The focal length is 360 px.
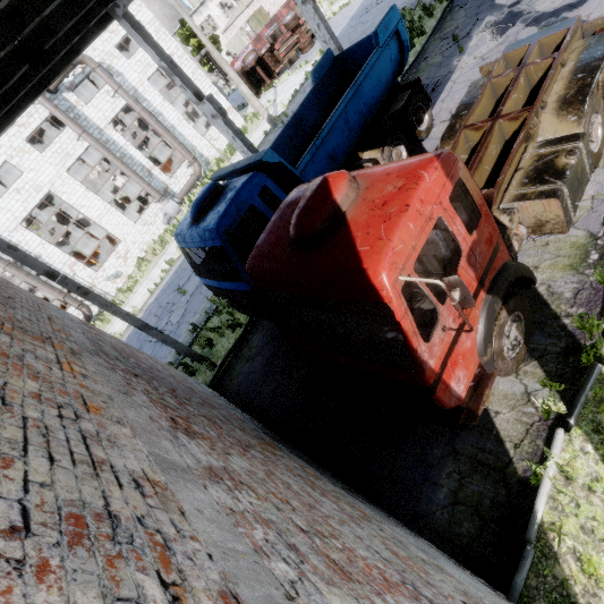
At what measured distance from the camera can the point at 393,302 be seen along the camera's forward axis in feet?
11.4

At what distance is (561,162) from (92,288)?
2844 cm

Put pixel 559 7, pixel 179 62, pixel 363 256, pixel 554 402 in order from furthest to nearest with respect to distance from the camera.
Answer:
pixel 179 62 → pixel 559 7 → pixel 554 402 → pixel 363 256

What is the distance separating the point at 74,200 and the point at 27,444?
95.0 ft

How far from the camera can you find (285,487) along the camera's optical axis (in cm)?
339

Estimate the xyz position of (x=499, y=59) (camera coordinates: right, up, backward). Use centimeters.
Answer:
(435, 531, -801)

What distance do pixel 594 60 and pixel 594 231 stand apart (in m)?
3.09

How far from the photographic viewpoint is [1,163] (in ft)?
76.5

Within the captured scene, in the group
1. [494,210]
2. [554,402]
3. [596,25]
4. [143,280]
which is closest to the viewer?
[554,402]

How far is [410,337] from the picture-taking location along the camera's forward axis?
365 centimetres

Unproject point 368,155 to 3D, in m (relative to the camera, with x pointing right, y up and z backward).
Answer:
(1.94, 4.16, -10.48)

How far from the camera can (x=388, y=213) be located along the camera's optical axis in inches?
147

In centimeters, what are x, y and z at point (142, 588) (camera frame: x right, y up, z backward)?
(-47, -84, -105)

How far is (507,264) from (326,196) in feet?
8.33

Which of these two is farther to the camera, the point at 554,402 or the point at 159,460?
the point at 554,402

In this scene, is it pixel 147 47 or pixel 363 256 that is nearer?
pixel 363 256

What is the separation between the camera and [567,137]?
18.8 feet

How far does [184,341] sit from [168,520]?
13765mm

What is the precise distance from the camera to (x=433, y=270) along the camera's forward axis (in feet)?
15.0

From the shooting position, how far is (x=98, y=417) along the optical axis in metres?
2.40

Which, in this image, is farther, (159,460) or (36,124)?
(36,124)

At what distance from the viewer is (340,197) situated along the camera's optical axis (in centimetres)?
430

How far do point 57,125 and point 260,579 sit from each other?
49.8 metres
